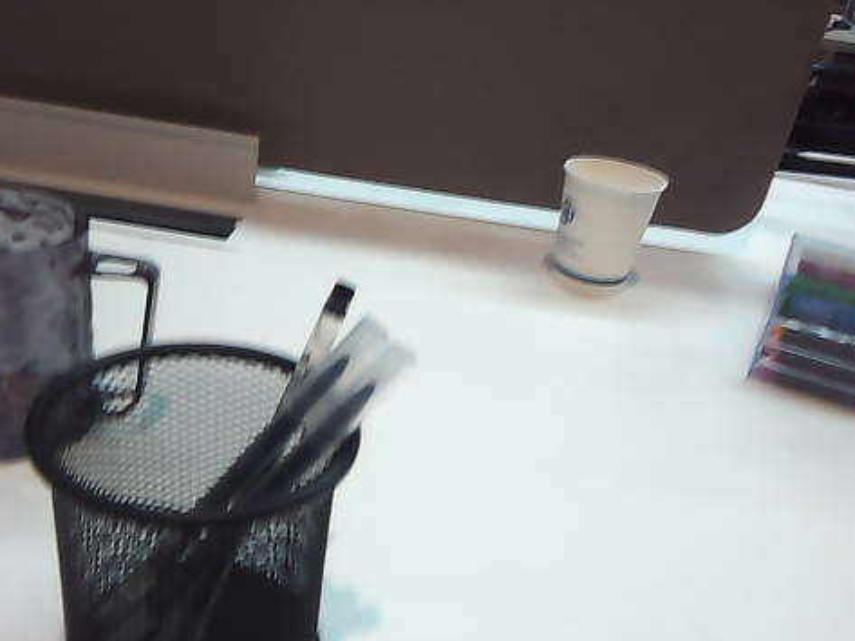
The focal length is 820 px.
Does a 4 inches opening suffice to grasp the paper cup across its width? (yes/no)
yes
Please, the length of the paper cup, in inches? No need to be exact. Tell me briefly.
At its longest, the paper cup measures roughly 4 inches.
